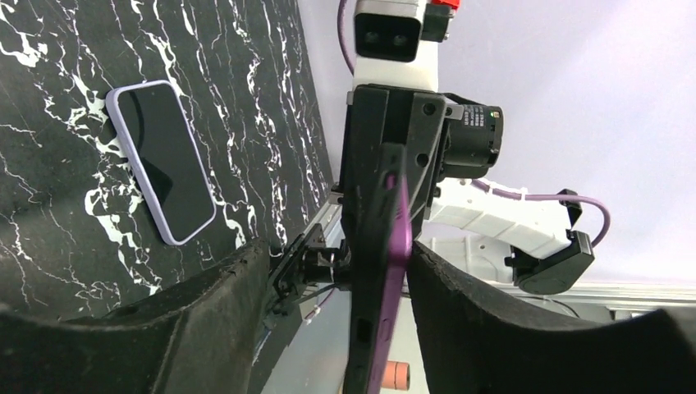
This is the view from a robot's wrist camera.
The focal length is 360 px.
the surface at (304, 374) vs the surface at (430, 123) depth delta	0.396 meters
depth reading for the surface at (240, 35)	0.483 meters
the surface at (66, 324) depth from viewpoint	0.043 meters
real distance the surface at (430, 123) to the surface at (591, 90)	0.602 meters
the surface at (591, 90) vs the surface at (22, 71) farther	the surface at (591, 90)
